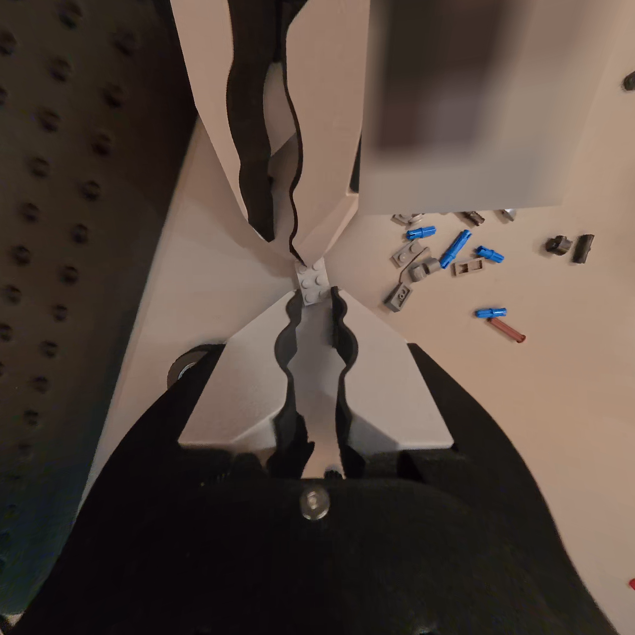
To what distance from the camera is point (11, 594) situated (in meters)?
0.17

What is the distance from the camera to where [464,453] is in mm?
61

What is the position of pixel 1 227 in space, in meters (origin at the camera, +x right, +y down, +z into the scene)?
(-0.153, -0.044, 0.129)

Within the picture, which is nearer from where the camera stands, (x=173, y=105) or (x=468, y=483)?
(x=468, y=483)

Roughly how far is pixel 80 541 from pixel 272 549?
35 millimetres

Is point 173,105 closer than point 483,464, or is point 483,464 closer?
point 483,464

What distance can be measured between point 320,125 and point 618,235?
19.1 centimetres

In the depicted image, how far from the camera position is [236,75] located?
8.2cm

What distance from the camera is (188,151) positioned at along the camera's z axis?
0.468 ft

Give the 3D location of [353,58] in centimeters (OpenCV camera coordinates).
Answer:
(0.8, -5.6, 5.7)

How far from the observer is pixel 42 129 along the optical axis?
12.1cm

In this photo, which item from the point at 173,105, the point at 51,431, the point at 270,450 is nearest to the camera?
the point at 270,450

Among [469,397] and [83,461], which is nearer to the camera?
[469,397]

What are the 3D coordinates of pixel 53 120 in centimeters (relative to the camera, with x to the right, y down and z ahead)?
(-12.0, -8.9, 12.1)

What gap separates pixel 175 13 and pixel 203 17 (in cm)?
1.3

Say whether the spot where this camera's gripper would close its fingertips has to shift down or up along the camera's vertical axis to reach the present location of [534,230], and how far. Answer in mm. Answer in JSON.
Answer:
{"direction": "up", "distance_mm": 35}

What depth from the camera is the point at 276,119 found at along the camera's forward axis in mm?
111

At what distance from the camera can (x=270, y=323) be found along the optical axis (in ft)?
0.34

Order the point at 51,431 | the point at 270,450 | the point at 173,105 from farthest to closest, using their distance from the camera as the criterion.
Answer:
the point at 51,431 → the point at 173,105 → the point at 270,450

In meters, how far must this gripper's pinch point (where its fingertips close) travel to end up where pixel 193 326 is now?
0.08

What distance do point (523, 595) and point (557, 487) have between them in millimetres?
214

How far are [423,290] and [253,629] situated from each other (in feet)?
0.50

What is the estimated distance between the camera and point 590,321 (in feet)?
0.53

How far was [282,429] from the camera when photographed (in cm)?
7.2

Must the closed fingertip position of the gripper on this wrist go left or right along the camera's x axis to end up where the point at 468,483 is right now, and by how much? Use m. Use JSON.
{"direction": "right", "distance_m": 0.031}

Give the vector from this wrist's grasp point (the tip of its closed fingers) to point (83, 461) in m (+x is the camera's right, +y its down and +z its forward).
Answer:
(-0.148, 0.106, 0.016)

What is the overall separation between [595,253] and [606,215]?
2.1 cm
